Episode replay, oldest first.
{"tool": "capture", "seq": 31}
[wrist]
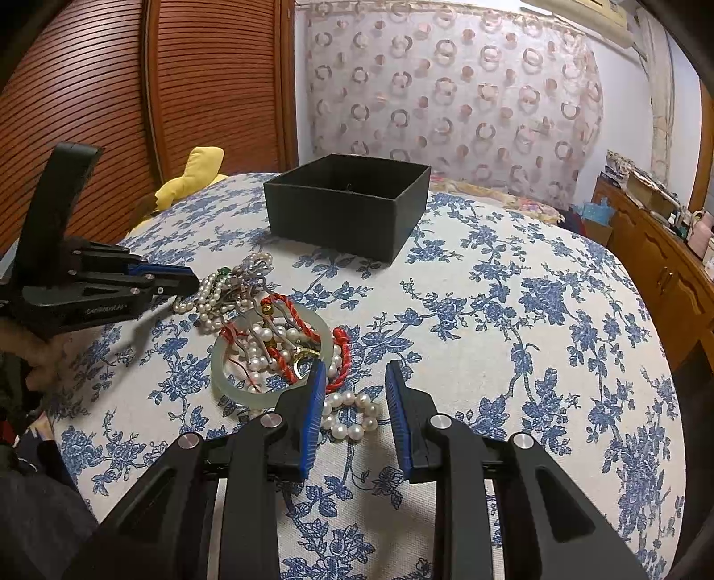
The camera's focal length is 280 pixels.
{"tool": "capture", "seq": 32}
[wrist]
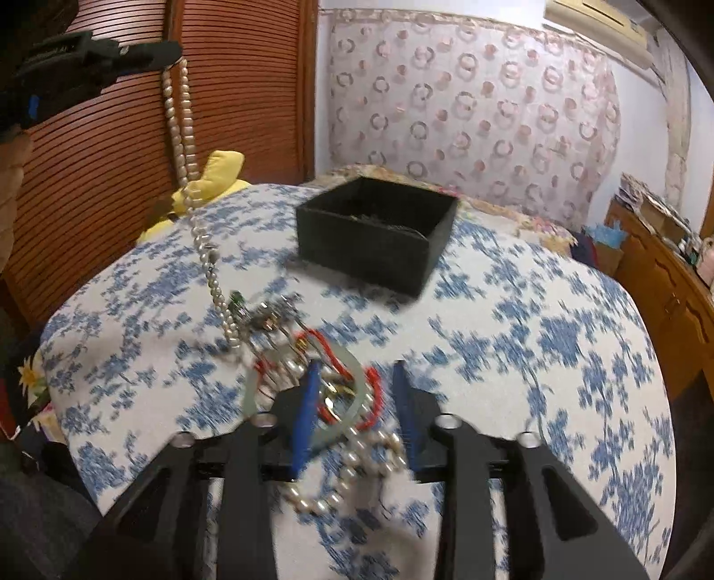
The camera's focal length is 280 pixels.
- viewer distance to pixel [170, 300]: 22 cm
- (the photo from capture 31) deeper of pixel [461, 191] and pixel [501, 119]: pixel [501, 119]
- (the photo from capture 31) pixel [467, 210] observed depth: 32 cm
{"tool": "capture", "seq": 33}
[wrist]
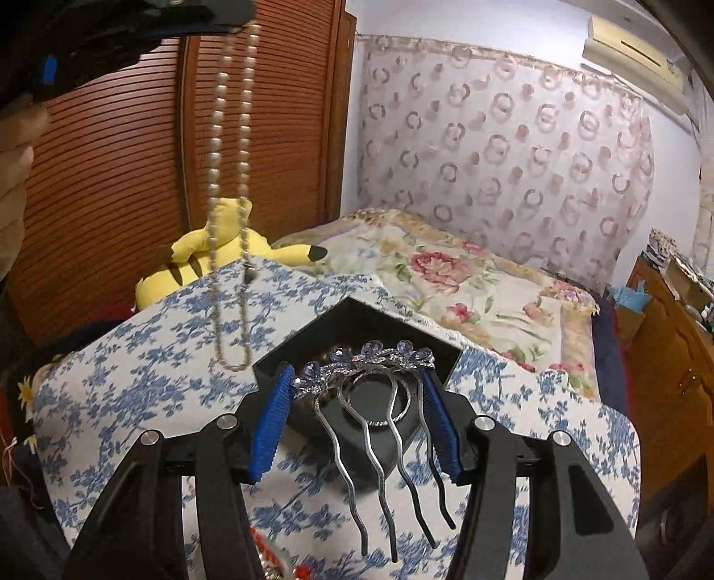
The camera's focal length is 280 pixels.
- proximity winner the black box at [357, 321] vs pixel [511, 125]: the black box at [357, 321]
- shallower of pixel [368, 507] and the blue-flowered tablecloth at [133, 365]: pixel [368, 507]
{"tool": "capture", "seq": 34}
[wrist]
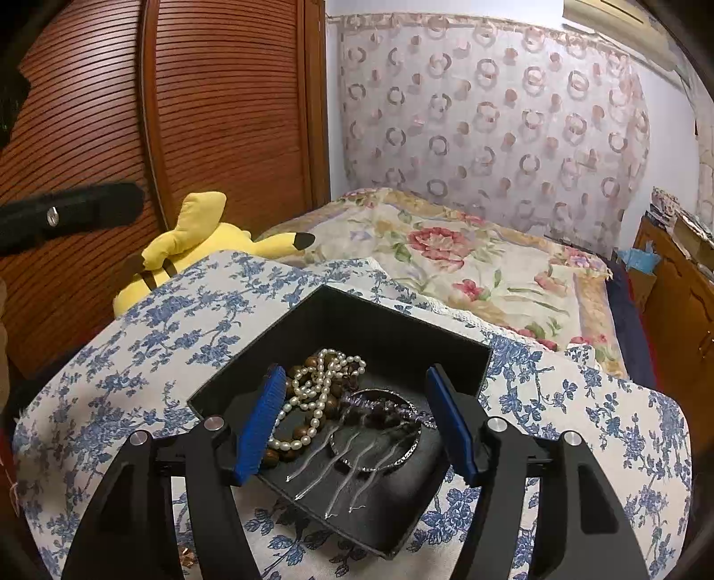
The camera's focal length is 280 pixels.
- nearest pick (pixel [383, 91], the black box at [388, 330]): the black box at [388, 330]
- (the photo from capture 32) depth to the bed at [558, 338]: 19 cm
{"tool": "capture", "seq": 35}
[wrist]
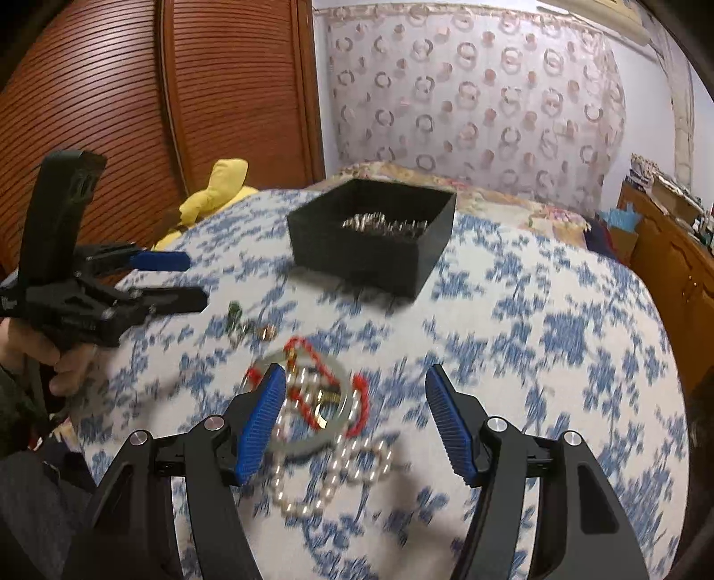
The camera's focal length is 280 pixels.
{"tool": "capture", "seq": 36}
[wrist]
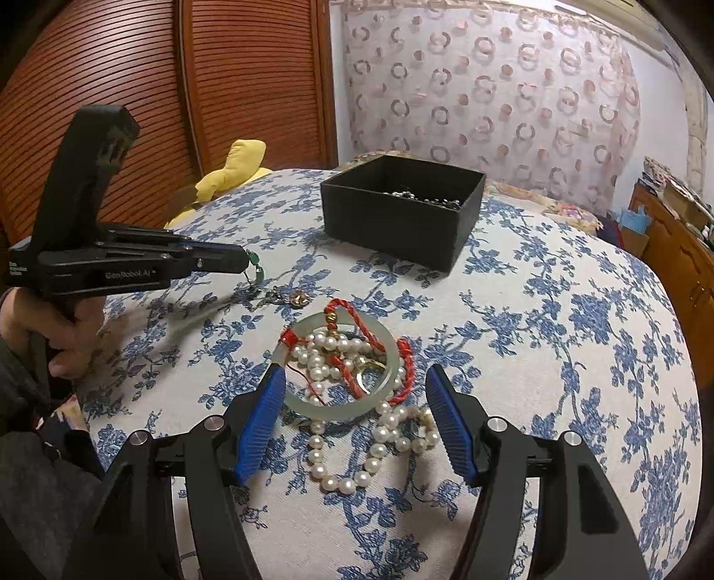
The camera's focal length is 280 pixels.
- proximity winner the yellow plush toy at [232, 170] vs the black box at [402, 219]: the black box
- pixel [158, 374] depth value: 16 cm
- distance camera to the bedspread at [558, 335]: 16 cm
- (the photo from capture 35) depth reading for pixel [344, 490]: 12 cm
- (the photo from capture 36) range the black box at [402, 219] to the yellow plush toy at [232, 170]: 60 cm
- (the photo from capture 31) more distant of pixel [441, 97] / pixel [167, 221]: pixel [441, 97]
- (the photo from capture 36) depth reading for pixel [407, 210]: 20 cm
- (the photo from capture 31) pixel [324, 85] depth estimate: 172 cm
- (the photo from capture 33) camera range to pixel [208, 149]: 70 cm
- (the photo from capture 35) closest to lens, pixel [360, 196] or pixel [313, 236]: pixel [313, 236]
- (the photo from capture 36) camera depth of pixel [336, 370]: 15 cm
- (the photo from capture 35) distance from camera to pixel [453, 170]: 184 cm
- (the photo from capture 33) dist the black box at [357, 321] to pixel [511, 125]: 193 cm
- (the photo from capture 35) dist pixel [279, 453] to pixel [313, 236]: 18 cm
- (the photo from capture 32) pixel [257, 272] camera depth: 26 cm
